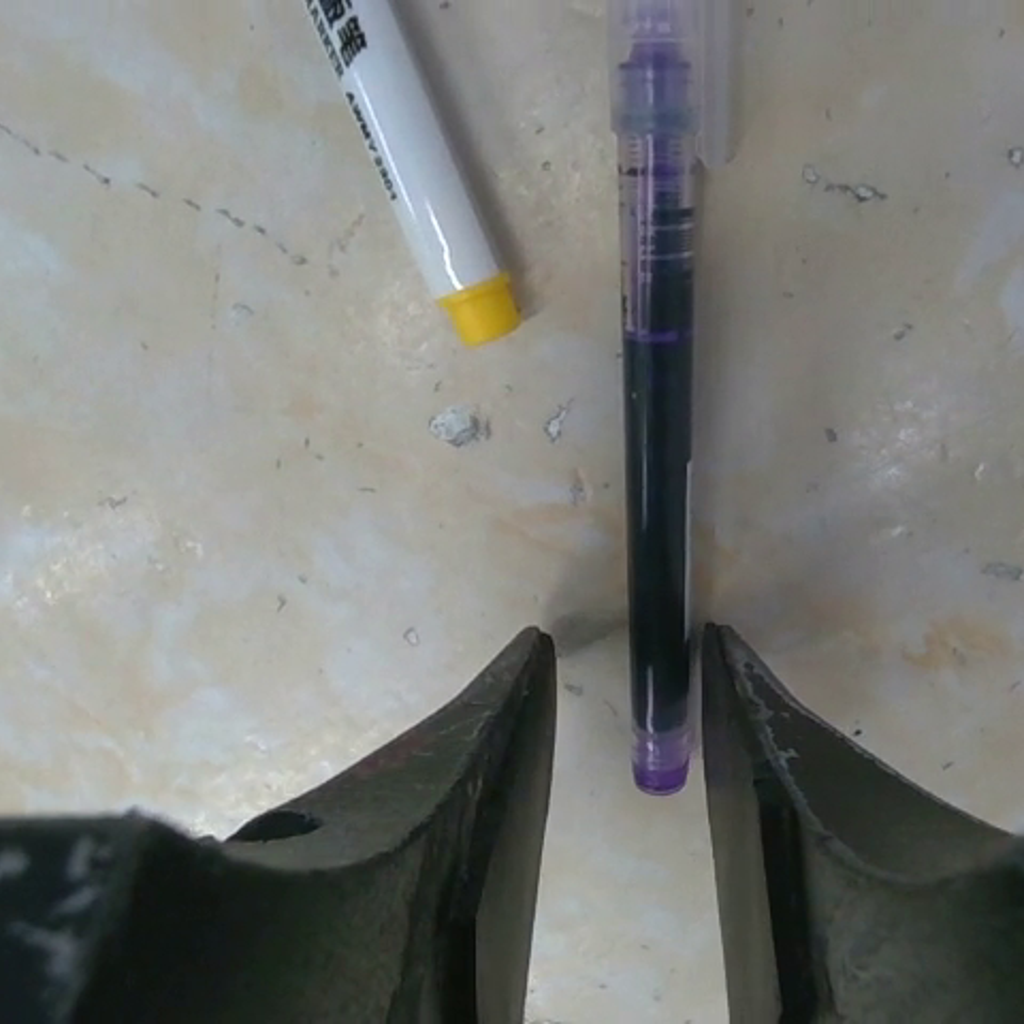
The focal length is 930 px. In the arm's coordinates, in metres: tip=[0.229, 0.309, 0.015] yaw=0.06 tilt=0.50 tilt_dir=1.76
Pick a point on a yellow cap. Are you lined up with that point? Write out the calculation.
Yellow cap: pixel (481, 308)
Spot straight below the gripper: (628, 645)
Gap right in the image: about -0.019 m
Gap up in the image: about 0.054 m
Image right, in the arm's axes = (cos(yaw), sin(yaw)) = (cos(0.06), sin(0.06)) = (0.998, 0.060)
Image up, in the arm's axes = (-sin(yaw), cos(yaw)) = (-0.060, 0.998)
Move = gap right * image right + gap up * image up = -0.019 * (0.998, 0.060) + 0.054 * (-0.060, 0.998) = (-0.022, 0.053) m
Target = tip + move = (0.229, 0.309) + (-0.022, 0.053) = (0.207, 0.362) m
Distance to move = sqrt((-0.022)^2 + 0.053^2) = 0.057 m
Lined up (within 0.02 m)? 0.057 >= 0.02, so no
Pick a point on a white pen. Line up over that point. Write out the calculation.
White pen: pixel (410, 186)
Spot straight below the gripper: (628, 645)
Gap right in the image: about -0.027 m
Gap up in the image: about 0.070 m
Image right, in the arm's axes = (cos(yaw), sin(yaw)) = (cos(0.06), sin(0.06)) = (0.998, 0.060)
Image up, in the arm's axes = (-sin(yaw), cos(yaw)) = (-0.060, 0.998)
Move = gap right * image right + gap up * image up = -0.027 * (0.998, 0.060) + 0.070 * (-0.060, 0.998) = (-0.031, 0.068) m
Target = tip + move = (0.229, 0.309) + (-0.031, 0.068) = (0.198, 0.377) m
Distance to move = sqrt((-0.031)^2 + 0.068^2) = 0.075 m
Lined up before moving (within 0.02 m)? 0.075 >= 0.02, so no
